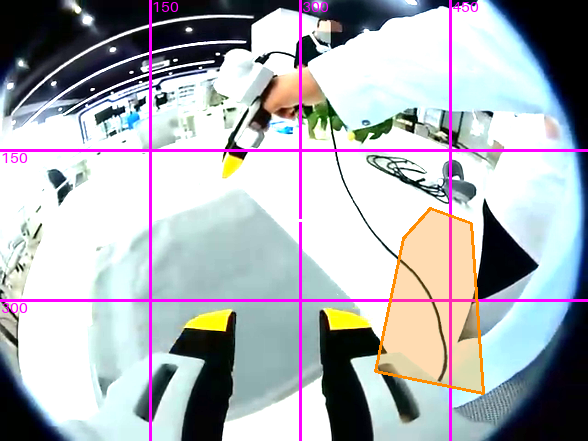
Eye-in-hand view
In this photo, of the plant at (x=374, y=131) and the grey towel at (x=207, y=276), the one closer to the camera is the grey towel.
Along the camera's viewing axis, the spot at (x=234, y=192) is 41.3 centimetres out.
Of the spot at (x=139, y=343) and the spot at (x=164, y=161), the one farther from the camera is the spot at (x=164, y=161).
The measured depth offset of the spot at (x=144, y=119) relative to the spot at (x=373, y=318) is 134.4 centimetres.
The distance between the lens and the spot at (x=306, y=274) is 25.1 centimetres.
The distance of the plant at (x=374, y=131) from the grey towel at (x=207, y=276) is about 62.5 centimetres.
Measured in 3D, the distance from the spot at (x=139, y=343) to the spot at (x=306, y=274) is 24.0 centimetres.
